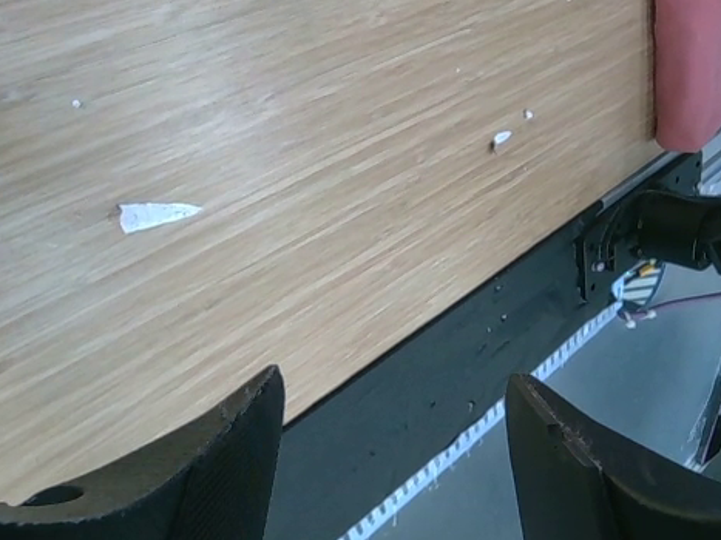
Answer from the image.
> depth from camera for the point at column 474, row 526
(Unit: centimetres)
around 50.6 cm
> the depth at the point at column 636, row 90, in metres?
around 0.483 m
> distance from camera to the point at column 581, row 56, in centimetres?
around 42.5 cm
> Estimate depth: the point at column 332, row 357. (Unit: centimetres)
around 35.9 cm
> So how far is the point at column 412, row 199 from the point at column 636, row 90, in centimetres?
around 25.1 cm
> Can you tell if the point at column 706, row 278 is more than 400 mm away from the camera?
yes
